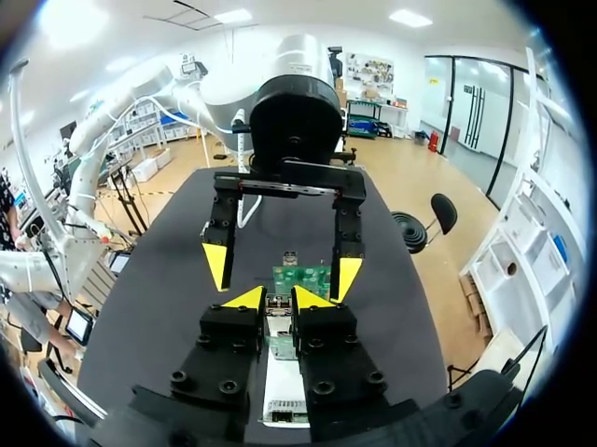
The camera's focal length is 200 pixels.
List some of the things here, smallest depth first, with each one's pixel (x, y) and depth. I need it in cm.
- green circuit board: [316, 279], 21.0 cm
- black stool: [414, 235], 94.0 cm
- white shelf rack: [135, 130], 237.0 cm
- white storage bin: [147, 169], 245.1 cm
- white storage bin: [165, 156], 280.1 cm
- red fire extinguisher: [434, 139], 298.3 cm
- pegboard: [363, 71], 300.3 cm
- cardboard box: [368, 93], 326.1 cm

